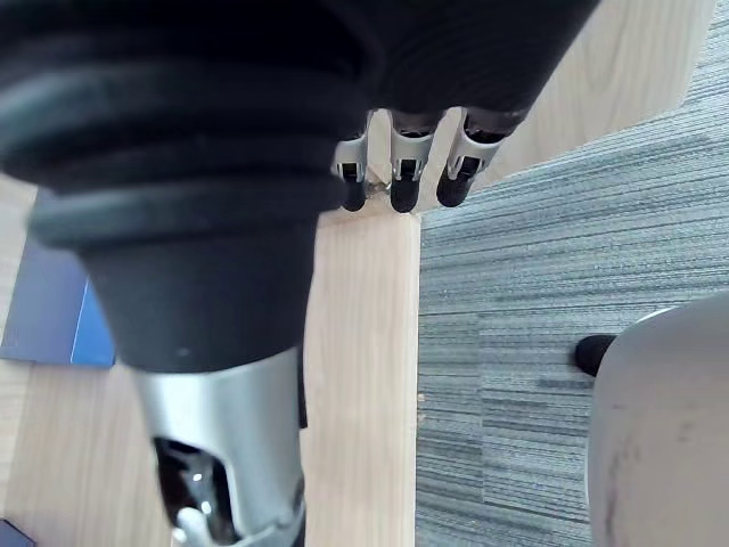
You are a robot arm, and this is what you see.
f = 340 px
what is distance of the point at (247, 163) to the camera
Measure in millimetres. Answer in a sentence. In this image, the depth of the point at (247, 163) is roughly 51 millimetres.
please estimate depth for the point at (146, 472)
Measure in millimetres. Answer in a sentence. The range from the camera to the point at (146, 472) is 308 millimetres.
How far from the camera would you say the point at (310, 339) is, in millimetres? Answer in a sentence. The depth of the point at (310, 339) is 702 millimetres.
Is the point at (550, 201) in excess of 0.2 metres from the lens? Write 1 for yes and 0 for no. 1
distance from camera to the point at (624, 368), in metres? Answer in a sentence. In camera coordinates, the point at (624, 368) has a depth of 0.151 metres.
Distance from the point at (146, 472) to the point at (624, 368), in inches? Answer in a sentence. The straight-line distance between the point at (624, 368) and the point at (146, 472) is 14.6 inches.
